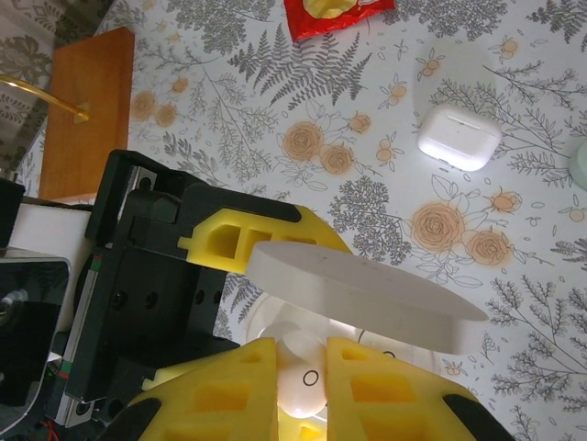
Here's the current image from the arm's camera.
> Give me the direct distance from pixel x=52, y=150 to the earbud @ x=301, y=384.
Roughly 486 mm.
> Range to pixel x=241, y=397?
It's roughly 70 mm from the lens.
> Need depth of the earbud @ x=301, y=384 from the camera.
Depth: 93 mm.
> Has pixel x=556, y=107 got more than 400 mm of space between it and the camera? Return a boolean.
False
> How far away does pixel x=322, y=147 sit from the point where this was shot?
342 mm or so.
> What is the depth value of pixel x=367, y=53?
About 343 mm from the camera.
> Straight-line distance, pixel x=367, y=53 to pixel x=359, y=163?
I get 111 mm.
